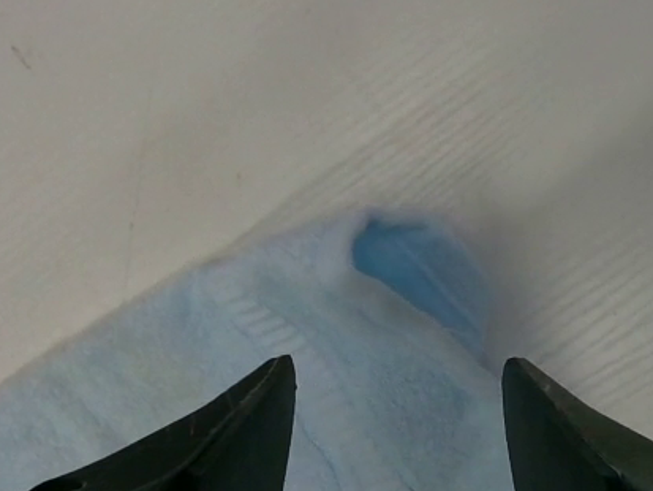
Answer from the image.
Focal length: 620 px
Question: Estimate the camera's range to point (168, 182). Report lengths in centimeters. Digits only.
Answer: 25.2

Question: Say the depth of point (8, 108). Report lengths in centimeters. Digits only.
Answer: 26.5

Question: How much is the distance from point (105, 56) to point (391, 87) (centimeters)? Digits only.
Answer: 11.0

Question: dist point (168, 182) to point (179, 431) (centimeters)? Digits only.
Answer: 16.7

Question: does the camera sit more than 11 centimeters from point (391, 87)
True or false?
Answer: True

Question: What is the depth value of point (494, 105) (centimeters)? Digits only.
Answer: 22.1

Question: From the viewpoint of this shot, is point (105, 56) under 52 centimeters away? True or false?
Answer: True

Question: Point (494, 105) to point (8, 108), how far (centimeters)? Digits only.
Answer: 18.9

